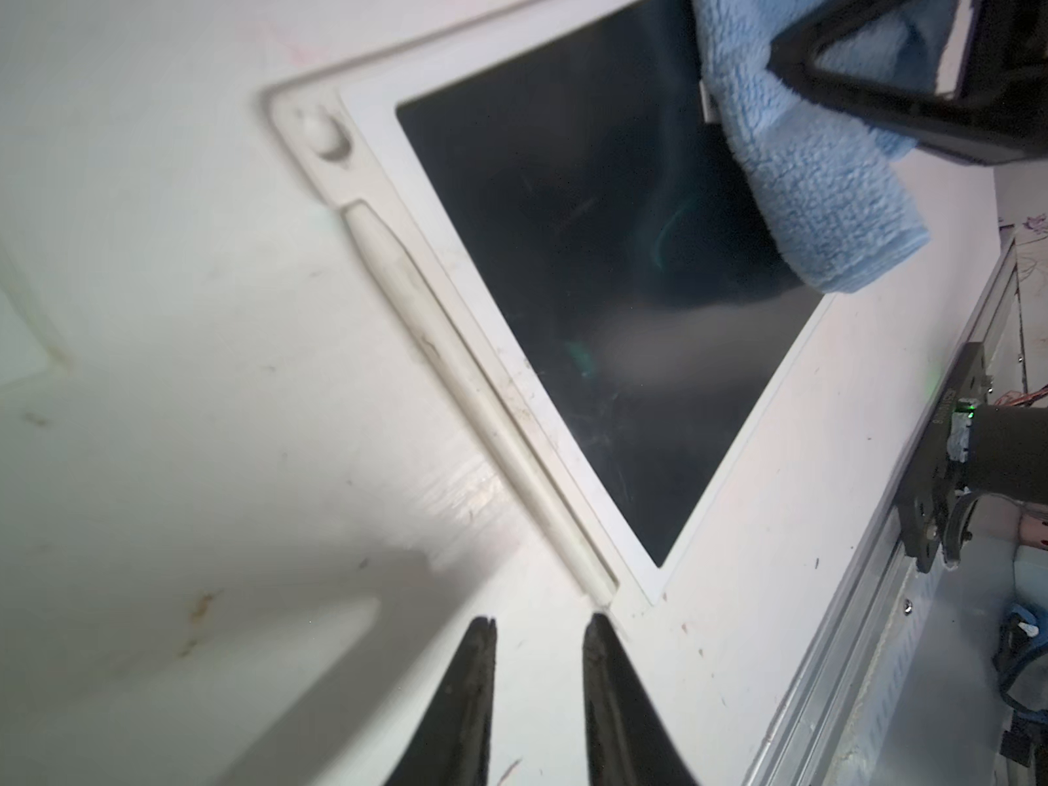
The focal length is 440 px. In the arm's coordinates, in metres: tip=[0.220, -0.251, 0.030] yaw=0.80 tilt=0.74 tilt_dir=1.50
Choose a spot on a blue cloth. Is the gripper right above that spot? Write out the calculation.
Blue cloth: at (835, 203)
Spot straight below the gripper: (492, 595)
Offset right in the image ≈ 0.107 m
Offset up in the image ≈ 0.105 m
Image right, in the arm's axes = (cos(yaw), sin(yaw)) = (cos(0.80), sin(0.80)) = (0.697, 0.717)
Image up, in the arm's axes = (-sin(yaw), cos(yaw)) = (-0.717, 0.697)
Move = offset right × image right + offset up × image up = 0.107 × (0.697, 0.717) + 0.105 × (-0.717, 0.697) = (-0.001, 0.150) m
New position = tip + move = (0.220, -0.251) + (-0.001, 0.150) = (0.219, -0.101) m
Length of the move = √((-0.001)² + 0.150²) = 0.150 m
Lined up (within 0.02 m)? 0.150 ≥ 0.02, so no
